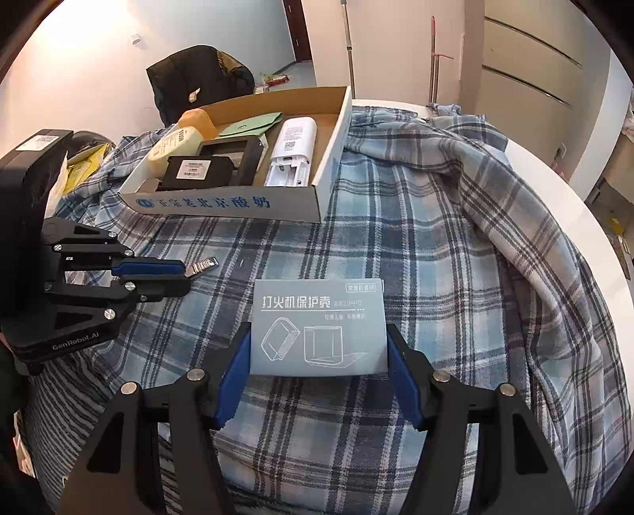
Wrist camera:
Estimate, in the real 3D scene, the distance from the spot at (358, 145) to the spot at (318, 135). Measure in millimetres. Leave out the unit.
49
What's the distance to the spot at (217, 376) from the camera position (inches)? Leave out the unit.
3.0
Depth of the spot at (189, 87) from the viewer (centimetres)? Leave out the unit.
101.3
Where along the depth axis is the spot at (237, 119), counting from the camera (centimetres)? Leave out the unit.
29.1
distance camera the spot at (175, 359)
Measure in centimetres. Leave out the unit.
14.1
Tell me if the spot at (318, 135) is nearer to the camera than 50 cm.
Yes
